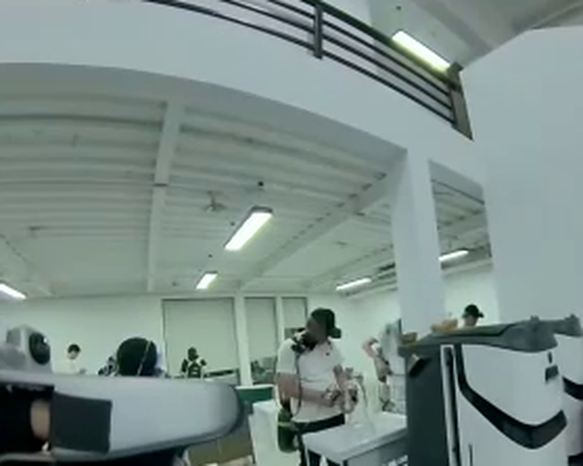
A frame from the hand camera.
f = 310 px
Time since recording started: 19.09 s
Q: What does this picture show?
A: A bright white indoor workspace with several people, including one in a white shirt wearing a dark headset at a white table, and large white-and-black machines on the right.
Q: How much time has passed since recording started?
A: 19.09 s
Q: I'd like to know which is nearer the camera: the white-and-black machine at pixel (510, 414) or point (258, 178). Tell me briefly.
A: The white-and-black machine at pixel (510, 414), I think.
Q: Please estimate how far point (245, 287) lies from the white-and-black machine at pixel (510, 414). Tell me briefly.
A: About 5.57 meters apart.
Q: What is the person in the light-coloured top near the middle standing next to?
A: A white table
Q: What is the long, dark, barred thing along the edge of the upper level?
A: A railing
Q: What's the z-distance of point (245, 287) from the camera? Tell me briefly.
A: Around 6.10 meters.
